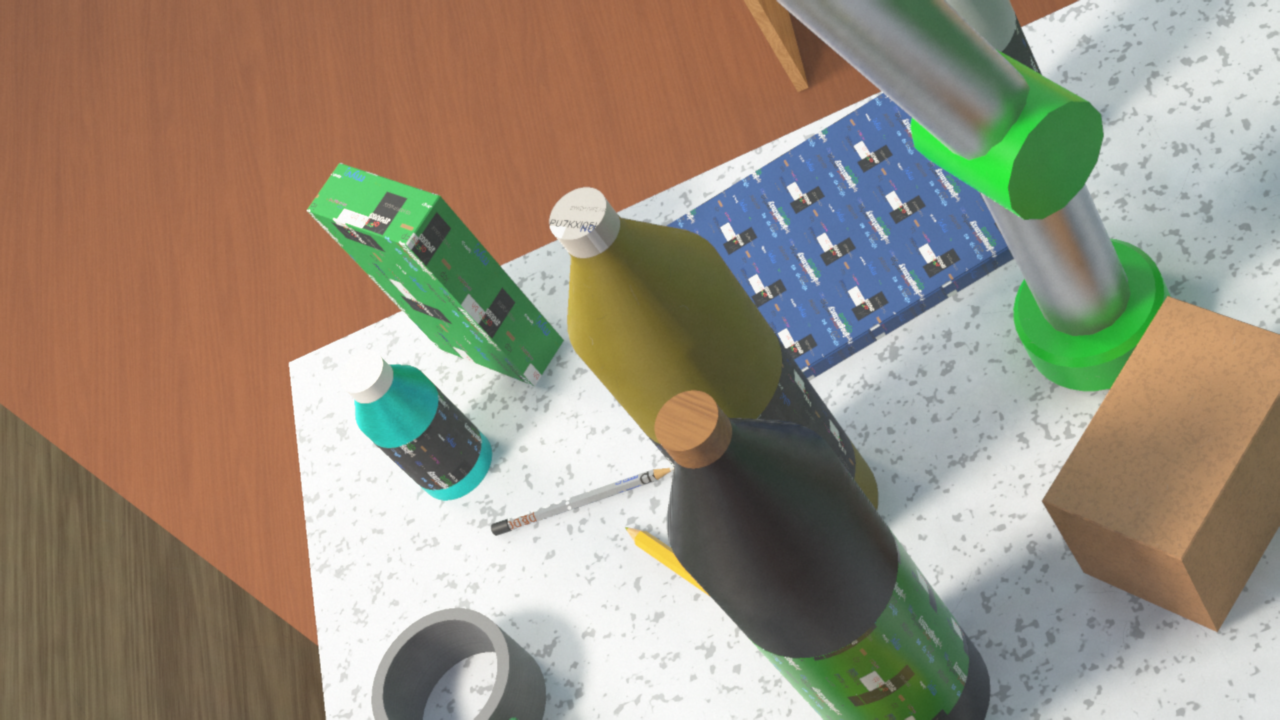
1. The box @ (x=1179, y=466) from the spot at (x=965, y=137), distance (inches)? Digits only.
7.8
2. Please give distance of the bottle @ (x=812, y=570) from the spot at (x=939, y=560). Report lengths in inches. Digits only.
10.0
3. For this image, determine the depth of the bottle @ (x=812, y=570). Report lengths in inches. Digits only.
37.3
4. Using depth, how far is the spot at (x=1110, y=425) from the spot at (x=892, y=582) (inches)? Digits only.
6.3
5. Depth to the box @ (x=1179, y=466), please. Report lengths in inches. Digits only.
41.4
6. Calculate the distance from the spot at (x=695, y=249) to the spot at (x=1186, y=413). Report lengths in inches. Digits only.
10.4
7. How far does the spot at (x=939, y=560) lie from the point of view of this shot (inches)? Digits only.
46.6
